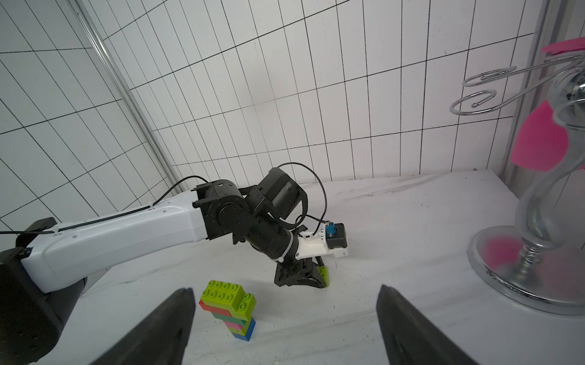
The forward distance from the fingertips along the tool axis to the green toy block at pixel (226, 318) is 0.150 metres.
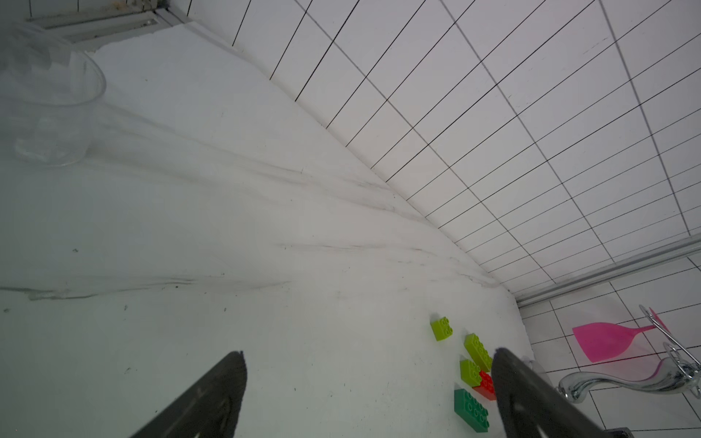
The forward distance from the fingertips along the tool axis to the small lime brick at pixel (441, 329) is 0.259 metres.
